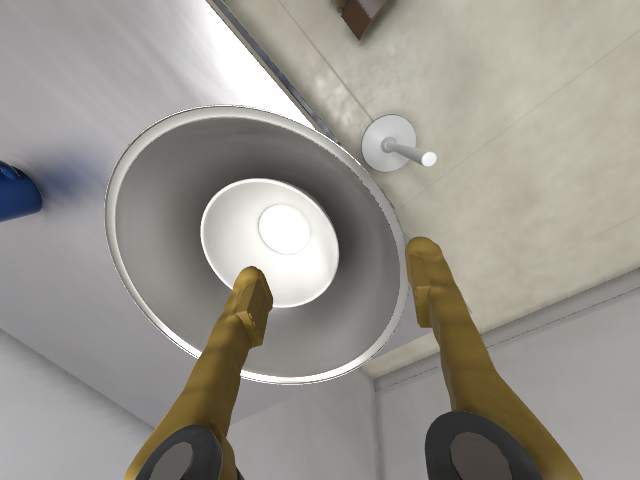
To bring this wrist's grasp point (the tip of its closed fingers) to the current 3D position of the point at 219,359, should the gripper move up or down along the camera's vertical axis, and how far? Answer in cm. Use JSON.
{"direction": "down", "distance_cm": 2.3}

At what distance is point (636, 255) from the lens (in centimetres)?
94.7

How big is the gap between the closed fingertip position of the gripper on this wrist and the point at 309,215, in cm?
14.7

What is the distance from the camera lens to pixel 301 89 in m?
0.891

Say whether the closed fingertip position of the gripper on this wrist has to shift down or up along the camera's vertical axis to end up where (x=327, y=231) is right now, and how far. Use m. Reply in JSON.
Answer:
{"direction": "up", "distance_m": 0.030}

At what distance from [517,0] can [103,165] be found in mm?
1169

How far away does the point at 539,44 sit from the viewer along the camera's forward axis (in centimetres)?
73.5

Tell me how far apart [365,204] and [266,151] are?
0.110 m

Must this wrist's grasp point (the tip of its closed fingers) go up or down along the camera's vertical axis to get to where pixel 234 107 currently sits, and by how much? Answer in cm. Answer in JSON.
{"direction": "up", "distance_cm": 10.1}

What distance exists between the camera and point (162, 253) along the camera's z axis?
9.68 inches

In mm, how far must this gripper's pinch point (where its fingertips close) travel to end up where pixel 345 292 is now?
151

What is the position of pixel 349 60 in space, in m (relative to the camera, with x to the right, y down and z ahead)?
(0.107, -0.651, 0.829)

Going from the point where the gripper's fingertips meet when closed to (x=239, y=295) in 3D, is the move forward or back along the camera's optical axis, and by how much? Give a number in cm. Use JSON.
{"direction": "back", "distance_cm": 1.7}

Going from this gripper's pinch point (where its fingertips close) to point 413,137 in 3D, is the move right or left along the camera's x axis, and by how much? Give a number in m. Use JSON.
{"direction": "right", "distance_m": 0.348}

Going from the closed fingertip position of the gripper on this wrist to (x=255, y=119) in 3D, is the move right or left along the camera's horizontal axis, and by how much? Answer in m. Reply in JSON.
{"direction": "left", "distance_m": 0.048}

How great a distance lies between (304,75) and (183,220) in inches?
34.10

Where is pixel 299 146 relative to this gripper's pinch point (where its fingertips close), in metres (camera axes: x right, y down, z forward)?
(-0.026, -0.102, 0.067)

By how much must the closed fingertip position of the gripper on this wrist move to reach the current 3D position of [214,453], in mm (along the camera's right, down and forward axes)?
(-33, 30, -81)

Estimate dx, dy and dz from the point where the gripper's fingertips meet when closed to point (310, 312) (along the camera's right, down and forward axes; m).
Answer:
(-0.020, 0.073, 0.161)

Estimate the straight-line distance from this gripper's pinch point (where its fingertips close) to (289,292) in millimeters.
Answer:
161
